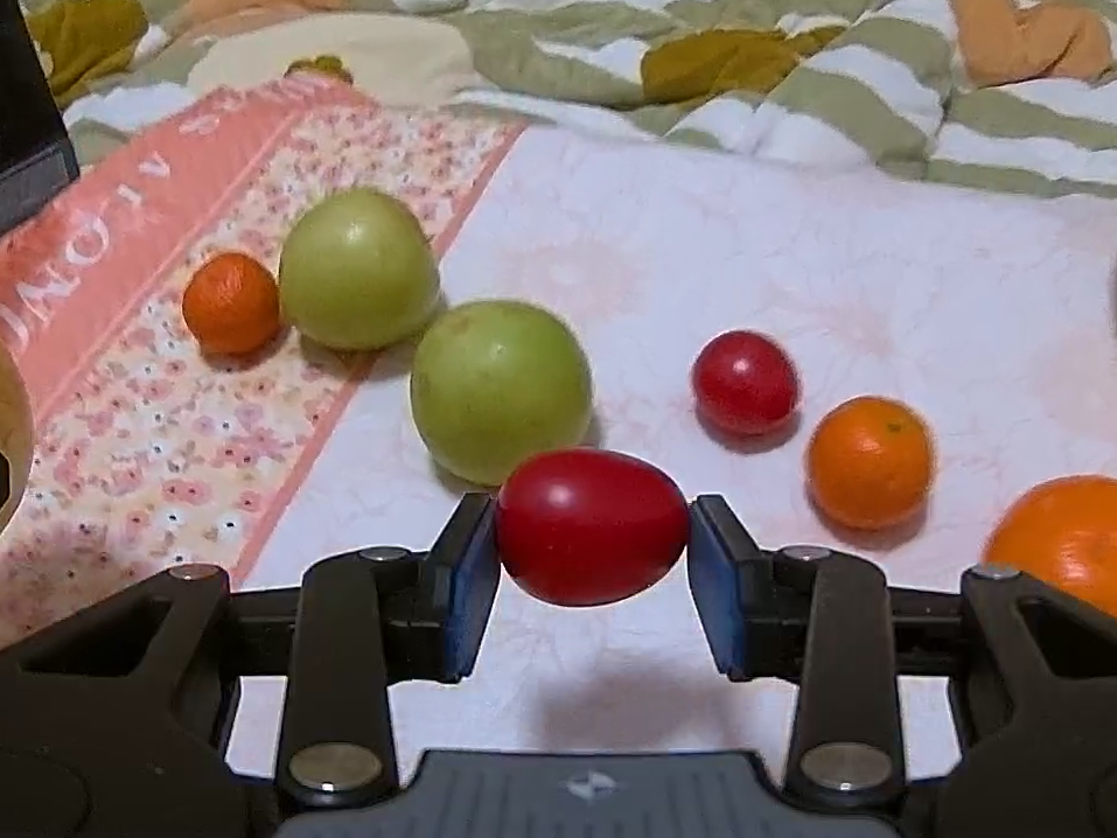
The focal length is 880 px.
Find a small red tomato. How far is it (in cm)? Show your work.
Position in the image: (747, 388)
Endpoints: (733, 332), (758, 435)
Size in the image = √((758 - 733)² + (435 - 332)²) = 106 px
Real size ≈ 3.1 cm
Depth = focal length · real size / size in the image = 880 · 3.1 / 106 = 25.7 cm
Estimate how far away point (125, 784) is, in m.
0.05
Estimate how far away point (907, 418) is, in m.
0.23
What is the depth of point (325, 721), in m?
0.06
